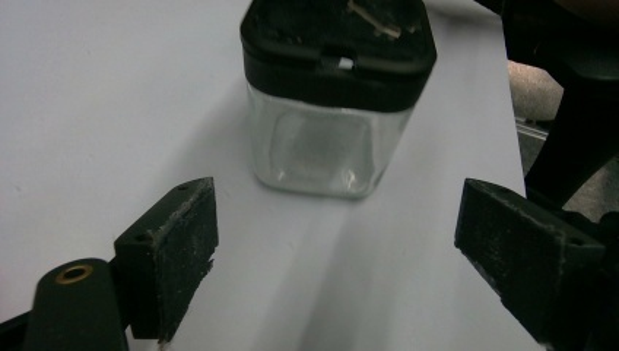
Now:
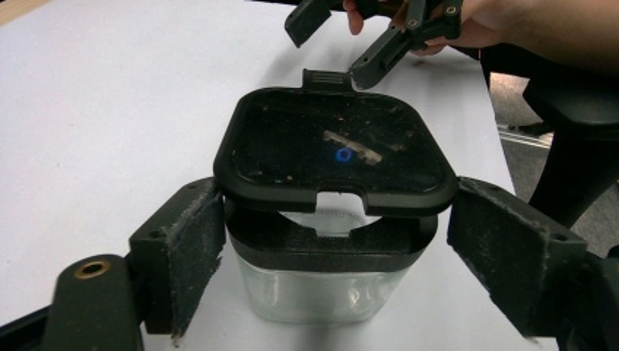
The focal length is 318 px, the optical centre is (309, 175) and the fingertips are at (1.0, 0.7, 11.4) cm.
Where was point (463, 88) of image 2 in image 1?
[480, 41]
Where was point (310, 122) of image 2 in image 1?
[323, 2]
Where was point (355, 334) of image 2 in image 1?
[352, 211]
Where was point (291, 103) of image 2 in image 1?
out of view
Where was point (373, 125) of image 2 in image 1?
[379, 8]
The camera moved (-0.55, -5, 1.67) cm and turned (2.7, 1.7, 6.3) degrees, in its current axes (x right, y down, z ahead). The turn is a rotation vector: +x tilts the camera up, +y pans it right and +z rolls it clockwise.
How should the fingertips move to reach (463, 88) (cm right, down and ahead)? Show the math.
Same point in image 1: (480, 41)
Lens distortion: small
Corrected for the turn = (480, 41) rotated by (-2.7, -1.7, -6.3) degrees = (451, 43)
Shift in y = 43 − 88 = -45 px
Pixels from centre = 43 − 175 = -132 px
Depth = (focal length × move down − pixels from centre × move ahead) ÷ shift = (318 × (-5) − (-132) × 1.67) ÷ (-45) = (-1590 − (-220.44)) ÷ (-45) = -1369.56 ÷ (-45) = 30.4 cm
Right of the camera = (x − centre x) × depth ÷ focal length = (463 − 309) × 30.4 ÷ 318 = 14.7 cm
Down from the camera = (y − centre y) × depth ÷ focal length = (88 − 175) × 30.4 ÷ 318 = -8.3 cm
From the fingertips = (right, down, depth) − fingertips = (14.7, -8.3, 30.4) − (1.0, 0.7, 11.4) = (13.7, -9.0, 19.0) cm
Between the fingers? no
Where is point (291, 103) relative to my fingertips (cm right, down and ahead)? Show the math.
Same point in image 1: out of view, so can't triangulate
Estimated depth ≈ 12.0 cm
Right of the camera = (x − centre x) × depth ÷ focal length = (291 − 309) × 12.0 ÷ 318 = -0.7 cm
Down from the camera = (y − centre y) × depth ÷ focal length = (103 − 175) × 12.0 ÷ 318 = -2.7 cm
From the fingertips = (right, down, depth) − fingertips = (-0.7, -2.7, 12.0) − (1.0, 0.7, 11.4) = (-1.7, -3.4, 0.6) cm
Between the fingers? no
